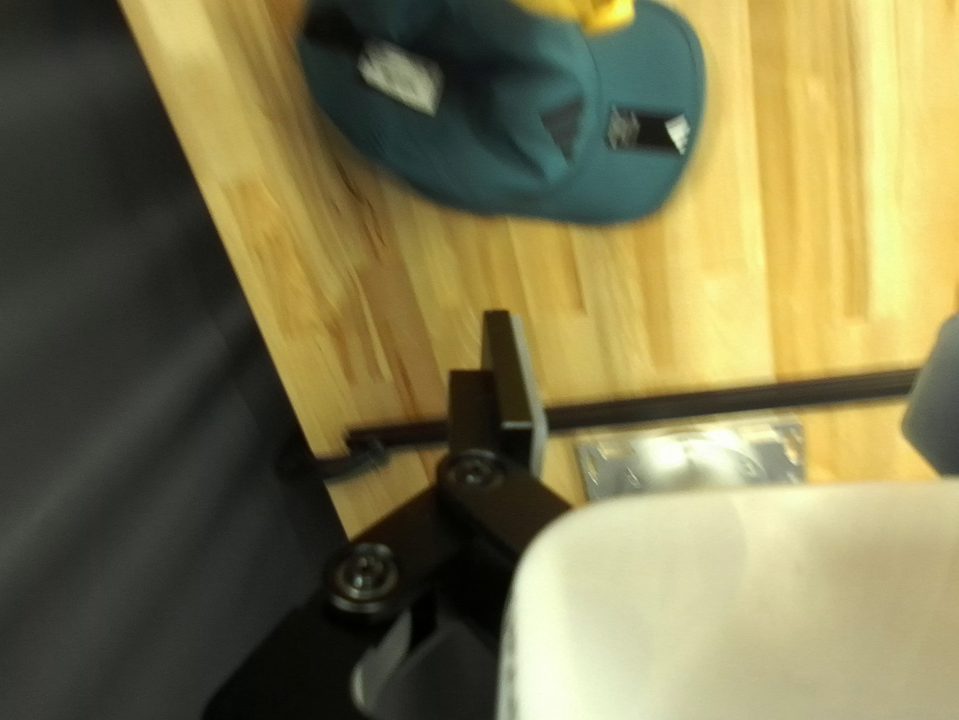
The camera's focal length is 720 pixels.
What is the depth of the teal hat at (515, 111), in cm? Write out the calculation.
True size ≈ 25.2 cm
Endpoints: (324, 111), (702, 111)
Size in the image = 702 − 324 = 378 px
Depth = focal length × true size ÷ size in the image = 720 × 25.2 ÷ 378 = 48.0 cm
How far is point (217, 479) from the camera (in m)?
0.733
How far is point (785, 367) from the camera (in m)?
0.579
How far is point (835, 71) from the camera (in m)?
0.471
